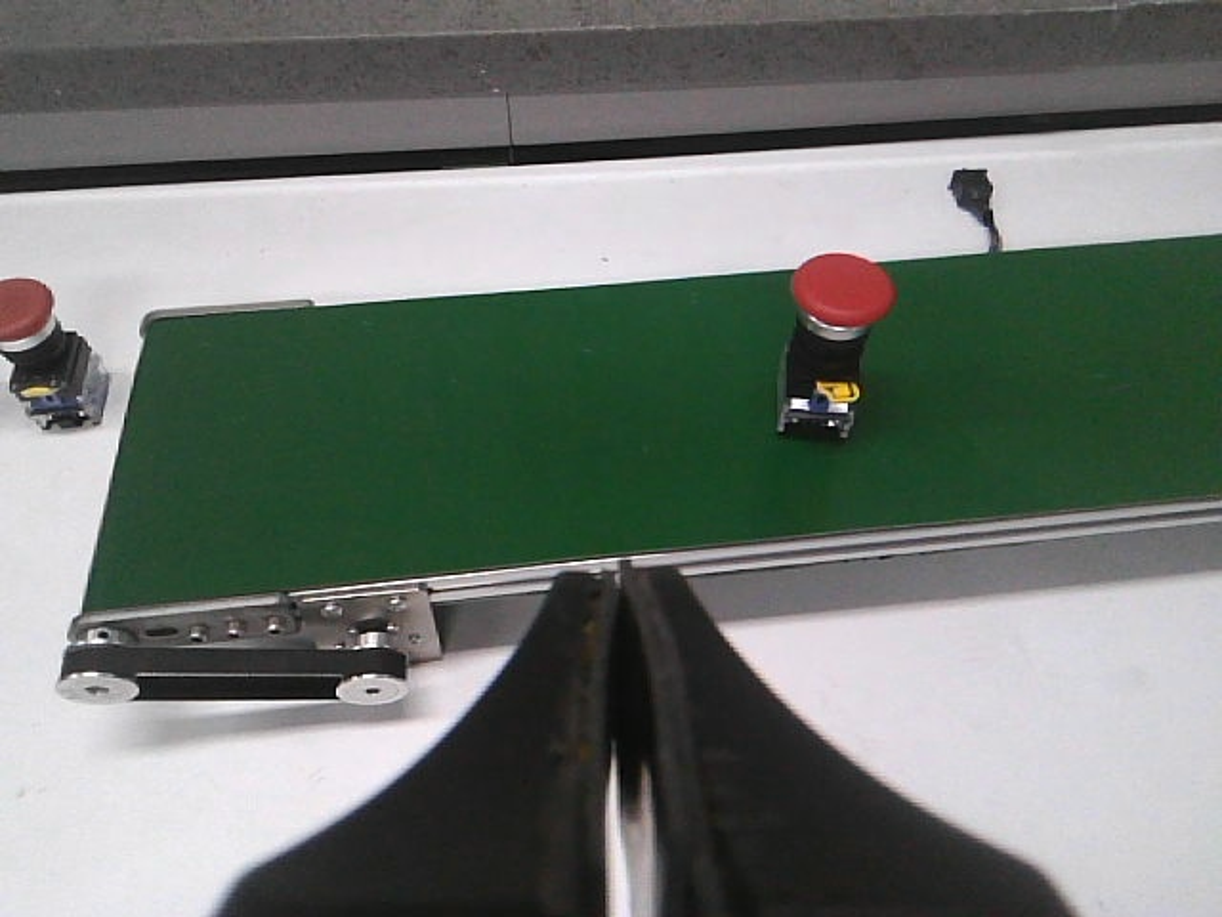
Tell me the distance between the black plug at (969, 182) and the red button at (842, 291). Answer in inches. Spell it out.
Eleven inches

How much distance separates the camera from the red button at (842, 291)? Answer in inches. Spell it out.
Fourteen inches

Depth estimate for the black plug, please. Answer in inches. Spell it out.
Twenty-three inches

